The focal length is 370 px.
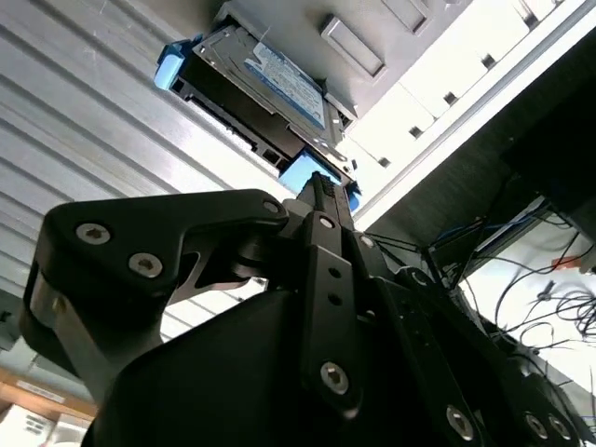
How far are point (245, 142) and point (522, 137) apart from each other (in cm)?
123.9

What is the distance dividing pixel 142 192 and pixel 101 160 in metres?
0.047

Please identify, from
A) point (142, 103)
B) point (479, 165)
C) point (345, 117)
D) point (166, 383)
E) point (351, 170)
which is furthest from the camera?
point (479, 165)

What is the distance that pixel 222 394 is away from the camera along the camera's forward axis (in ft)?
0.197

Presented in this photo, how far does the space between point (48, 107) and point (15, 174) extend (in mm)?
87

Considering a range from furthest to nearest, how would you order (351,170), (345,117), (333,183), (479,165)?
(479,165), (345,117), (351,170), (333,183)

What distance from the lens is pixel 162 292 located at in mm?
71

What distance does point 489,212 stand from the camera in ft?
4.092

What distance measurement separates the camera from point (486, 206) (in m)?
1.279

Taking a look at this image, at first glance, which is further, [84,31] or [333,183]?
[84,31]

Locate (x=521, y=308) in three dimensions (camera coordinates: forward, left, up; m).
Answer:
(1.348, -0.827, -0.323)

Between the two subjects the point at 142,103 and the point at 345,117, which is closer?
the point at 345,117

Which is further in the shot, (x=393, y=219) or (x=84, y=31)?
(x=393, y=219)

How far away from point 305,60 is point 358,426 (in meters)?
0.285

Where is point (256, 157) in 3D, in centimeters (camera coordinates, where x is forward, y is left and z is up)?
(35.2, 3.8, 6.0)

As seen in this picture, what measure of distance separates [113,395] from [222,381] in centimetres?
1.7

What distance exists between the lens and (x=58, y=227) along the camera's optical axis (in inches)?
2.77

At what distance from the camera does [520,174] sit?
1094 mm

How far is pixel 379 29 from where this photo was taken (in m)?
0.281

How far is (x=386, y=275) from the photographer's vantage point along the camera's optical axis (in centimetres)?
11.2

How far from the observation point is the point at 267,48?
26.0 cm

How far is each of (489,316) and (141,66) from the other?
1.459 meters

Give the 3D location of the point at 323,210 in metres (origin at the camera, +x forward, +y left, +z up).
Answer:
(0.132, -0.010, 0.004)
